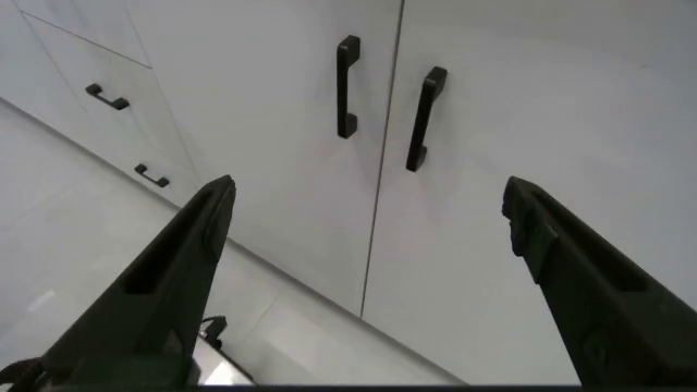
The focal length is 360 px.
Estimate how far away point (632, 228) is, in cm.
26.9
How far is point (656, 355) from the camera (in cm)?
6.1
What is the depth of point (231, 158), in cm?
57.5
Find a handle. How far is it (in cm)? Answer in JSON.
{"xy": [433, 82], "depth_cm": 27.0}
